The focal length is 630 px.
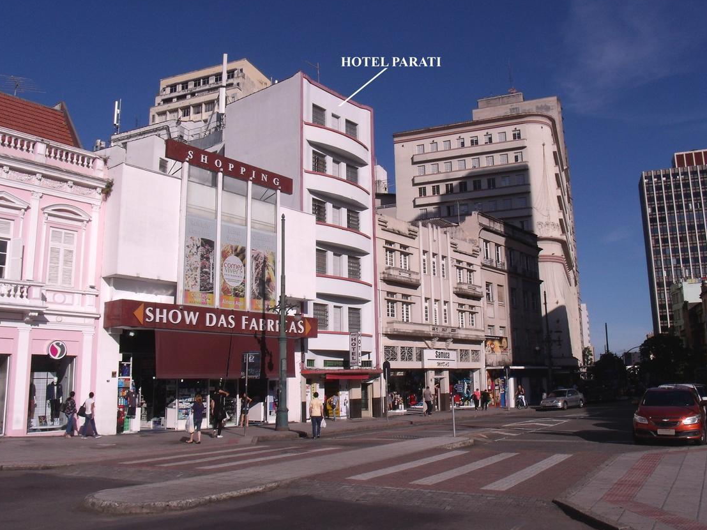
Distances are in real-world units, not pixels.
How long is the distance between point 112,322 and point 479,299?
3433 centimetres

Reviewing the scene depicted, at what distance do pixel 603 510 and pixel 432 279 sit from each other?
123 ft

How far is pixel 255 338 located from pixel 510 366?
32.7 m

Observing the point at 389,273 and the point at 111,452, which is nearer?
the point at 111,452

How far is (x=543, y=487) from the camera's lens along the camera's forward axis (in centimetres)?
1116

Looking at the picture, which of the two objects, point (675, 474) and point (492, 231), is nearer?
point (675, 474)

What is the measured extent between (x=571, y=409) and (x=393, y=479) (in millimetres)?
36056

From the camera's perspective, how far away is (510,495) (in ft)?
34.2

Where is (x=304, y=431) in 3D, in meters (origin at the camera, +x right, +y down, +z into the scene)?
(-1.99, 6.76, 25.63)

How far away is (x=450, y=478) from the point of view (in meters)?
12.2

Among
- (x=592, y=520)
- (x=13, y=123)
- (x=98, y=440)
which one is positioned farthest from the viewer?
(x=13, y=123)

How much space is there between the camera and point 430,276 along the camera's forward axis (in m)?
45.9

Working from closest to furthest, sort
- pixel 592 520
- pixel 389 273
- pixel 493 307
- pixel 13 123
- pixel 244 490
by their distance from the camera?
pixel 592 520 < pixel 244 490 < pixel 13 123 < pixel 389 273 < pixel 493 307

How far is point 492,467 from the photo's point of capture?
13.7 metres

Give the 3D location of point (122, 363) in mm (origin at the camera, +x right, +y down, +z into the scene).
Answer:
(-9266, 3940, 25384)

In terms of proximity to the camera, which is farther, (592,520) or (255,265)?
(255,265)

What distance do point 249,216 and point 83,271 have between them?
8589 mm

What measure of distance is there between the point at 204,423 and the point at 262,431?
15.2 feet

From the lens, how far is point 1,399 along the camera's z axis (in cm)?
2185

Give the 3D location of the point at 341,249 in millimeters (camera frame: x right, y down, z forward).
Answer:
(-716, -921, 37375)

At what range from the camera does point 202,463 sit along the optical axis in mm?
15157

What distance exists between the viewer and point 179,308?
2606 centimetres

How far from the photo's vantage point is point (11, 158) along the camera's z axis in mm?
22485
